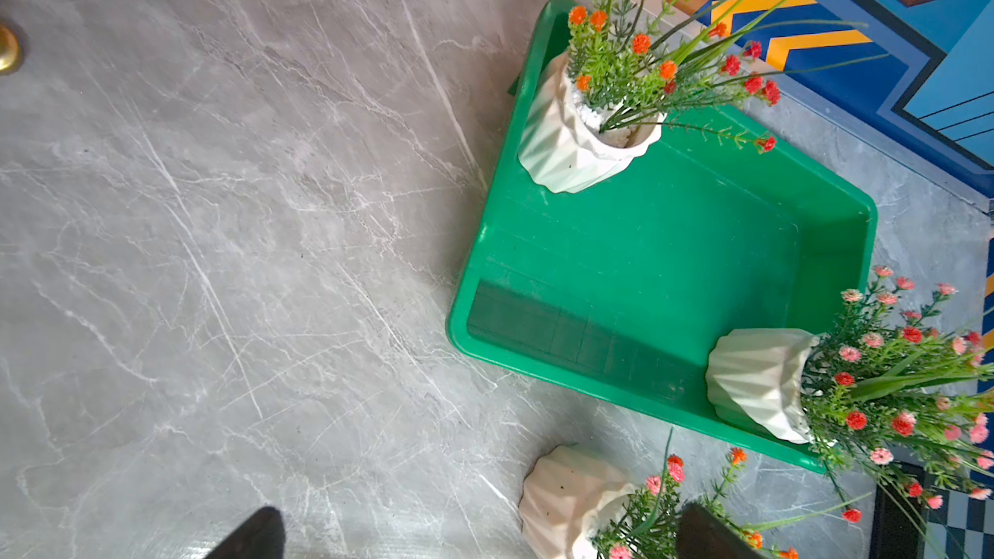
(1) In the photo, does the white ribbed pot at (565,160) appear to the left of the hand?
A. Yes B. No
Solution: B
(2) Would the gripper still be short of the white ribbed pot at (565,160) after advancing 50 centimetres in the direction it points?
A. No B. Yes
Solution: A
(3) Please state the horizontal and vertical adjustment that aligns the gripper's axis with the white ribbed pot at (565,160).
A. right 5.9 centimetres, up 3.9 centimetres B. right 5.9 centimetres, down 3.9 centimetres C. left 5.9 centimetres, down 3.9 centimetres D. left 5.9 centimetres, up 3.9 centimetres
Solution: A
